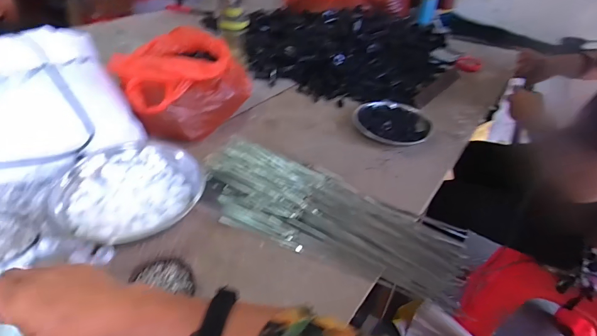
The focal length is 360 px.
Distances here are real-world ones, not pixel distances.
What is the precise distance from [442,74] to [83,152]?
105.0 cm

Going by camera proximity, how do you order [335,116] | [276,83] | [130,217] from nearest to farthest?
[130,217] < [335,116] < [276,83]

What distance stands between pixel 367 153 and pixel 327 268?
334 mm

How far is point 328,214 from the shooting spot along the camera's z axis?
596mm

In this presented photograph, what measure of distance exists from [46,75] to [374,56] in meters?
0.870

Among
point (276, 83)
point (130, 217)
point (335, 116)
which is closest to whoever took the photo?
point (130, 217)

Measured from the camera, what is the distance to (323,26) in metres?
1.180

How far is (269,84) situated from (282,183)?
0.469 meters

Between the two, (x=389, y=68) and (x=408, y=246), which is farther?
(x=389, y=68)

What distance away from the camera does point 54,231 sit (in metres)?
0.521

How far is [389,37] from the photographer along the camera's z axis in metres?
1.231

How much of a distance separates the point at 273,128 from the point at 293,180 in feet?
0.876

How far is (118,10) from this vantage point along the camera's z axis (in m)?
2.031

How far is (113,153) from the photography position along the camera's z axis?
0.582 m

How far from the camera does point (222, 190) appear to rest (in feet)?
2.088

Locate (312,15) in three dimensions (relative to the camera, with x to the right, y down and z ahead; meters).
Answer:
(0.048, -0.546, 1.296)

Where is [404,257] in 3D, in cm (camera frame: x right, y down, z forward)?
(16.4, 13.8, 55.9)

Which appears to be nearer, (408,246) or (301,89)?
(408,246)

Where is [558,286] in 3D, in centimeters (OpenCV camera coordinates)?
(72.0, 32.8, 100.1)

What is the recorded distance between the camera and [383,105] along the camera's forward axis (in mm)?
910

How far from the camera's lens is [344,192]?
0.657 metres

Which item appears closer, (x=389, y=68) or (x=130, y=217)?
(x=130, y=217)

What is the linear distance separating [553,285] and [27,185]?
1.267 m
